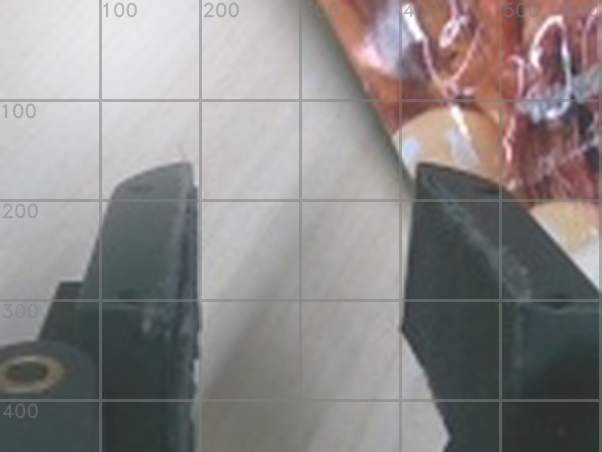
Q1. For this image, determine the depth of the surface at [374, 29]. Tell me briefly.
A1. Depth: 0.146 m.

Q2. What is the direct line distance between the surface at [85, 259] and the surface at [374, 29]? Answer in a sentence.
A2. It's about 0.062 m.

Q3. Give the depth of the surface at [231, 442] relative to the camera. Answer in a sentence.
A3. I'd estimate 0.129 m.

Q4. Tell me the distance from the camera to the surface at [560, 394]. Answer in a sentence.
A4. The camera is 0.076 m from the surface at [560, 394].

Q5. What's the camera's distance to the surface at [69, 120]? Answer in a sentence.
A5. It's 0.140 m away.

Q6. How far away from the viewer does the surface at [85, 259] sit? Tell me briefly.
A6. Maybe 0.133 m.

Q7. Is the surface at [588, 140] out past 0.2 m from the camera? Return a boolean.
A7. false

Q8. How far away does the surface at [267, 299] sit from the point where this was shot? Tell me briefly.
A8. 0.136 m from the camera.

